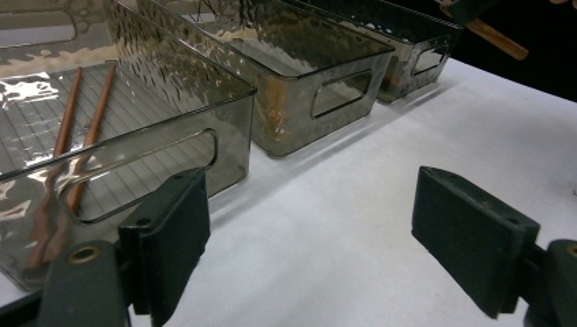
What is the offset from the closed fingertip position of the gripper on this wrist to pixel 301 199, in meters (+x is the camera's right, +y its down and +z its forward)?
(0.000, 0.021, 0.112)

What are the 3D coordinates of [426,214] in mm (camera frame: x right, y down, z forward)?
(45, 16, 94)

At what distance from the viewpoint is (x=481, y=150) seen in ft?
1.024

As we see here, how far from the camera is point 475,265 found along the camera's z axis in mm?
75

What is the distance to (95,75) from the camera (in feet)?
1.062

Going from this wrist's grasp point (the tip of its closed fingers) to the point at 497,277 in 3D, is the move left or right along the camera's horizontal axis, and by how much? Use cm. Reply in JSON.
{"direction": "right", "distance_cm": 3.9}

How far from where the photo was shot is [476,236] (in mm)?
74

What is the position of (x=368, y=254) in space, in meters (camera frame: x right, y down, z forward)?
(0.054, 0.060, 0.194)

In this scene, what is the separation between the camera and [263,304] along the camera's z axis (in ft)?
0.526

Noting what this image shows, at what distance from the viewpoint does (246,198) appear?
0.219m

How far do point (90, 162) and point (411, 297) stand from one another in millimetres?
186

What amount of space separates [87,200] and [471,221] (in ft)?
0.711

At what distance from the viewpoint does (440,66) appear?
41.1 cm

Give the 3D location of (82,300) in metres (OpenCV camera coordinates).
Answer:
(-0.033, 0.022, 0.047)

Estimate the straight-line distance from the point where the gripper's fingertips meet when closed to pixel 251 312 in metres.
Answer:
0.090

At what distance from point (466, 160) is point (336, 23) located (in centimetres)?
20.0

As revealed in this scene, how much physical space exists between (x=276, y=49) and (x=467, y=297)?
1.206 feet

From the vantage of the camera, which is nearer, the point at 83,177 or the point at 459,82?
the point at 83,177

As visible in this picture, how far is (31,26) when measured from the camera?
0.293 meters

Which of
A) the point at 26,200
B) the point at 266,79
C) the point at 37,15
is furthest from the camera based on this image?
the point at 37,15

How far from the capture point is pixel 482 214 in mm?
72

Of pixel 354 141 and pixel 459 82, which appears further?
pixel 459 82

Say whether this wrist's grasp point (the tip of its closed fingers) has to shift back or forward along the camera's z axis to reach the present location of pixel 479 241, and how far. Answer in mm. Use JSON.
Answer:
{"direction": "back", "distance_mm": 39}

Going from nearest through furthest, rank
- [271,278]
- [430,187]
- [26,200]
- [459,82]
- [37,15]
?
1. [430,187]
2. [26,200]
3. [271,278]
4. [37,15]
5. [459,82]

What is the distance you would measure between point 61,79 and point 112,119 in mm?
102

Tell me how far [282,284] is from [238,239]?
4.0cm

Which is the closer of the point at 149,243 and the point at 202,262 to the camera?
the point at 149,243
